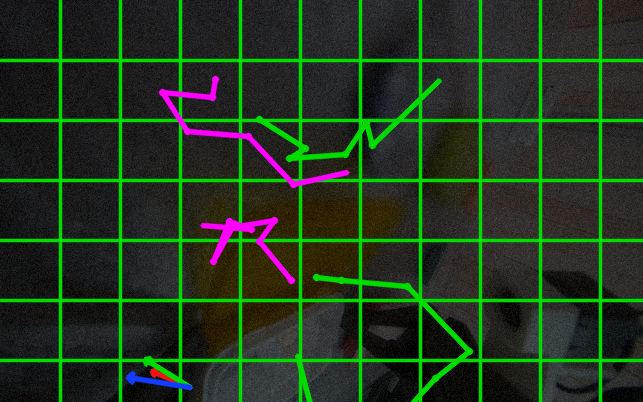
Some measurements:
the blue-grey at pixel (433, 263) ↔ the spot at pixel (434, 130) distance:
22 centimeters
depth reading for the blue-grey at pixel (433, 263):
32 centimeters
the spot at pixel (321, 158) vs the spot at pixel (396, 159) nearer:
The spot at pixel (321, 158)
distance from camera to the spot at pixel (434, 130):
15 centimeters
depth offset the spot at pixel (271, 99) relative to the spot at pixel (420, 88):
-5 centimeters
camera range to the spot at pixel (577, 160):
62 centimeters
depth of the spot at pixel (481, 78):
23 centimeters
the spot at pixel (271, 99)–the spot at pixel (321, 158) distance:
4 centimeters
